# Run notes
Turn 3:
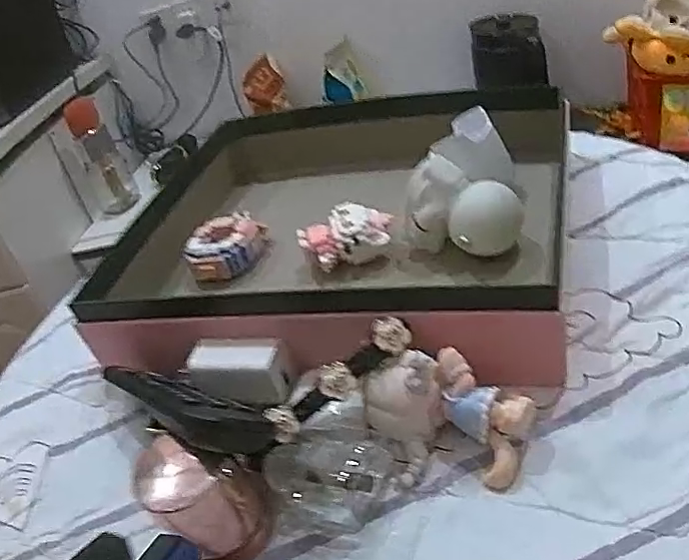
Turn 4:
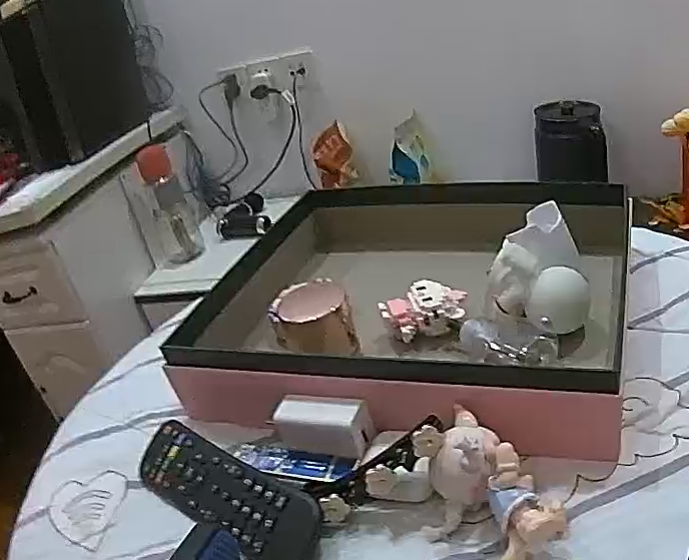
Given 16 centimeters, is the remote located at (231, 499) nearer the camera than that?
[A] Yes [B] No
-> [B] No
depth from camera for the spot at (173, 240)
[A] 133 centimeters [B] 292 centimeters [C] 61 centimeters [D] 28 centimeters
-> [A] 133 centimeters
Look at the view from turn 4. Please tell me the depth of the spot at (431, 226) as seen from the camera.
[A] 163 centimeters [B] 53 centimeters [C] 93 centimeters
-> [B] 53 centimeters
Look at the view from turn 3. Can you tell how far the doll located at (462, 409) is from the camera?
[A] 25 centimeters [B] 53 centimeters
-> [A] 25 centimeters
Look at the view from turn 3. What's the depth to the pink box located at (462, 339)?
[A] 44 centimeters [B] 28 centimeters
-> [B] 28 centimeters
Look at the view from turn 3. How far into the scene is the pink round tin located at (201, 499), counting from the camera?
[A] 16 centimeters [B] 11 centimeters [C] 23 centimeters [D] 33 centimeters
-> [C] 23 centimeters
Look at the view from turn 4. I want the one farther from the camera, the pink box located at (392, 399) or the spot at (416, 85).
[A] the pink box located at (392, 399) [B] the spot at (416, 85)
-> [B] the spot at (416, 85)
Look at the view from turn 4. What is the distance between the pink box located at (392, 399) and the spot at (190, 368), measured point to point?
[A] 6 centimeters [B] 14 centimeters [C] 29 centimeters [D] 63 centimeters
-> [B] 14 centimeters
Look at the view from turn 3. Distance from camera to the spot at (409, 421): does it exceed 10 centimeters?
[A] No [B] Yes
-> [B] Yes
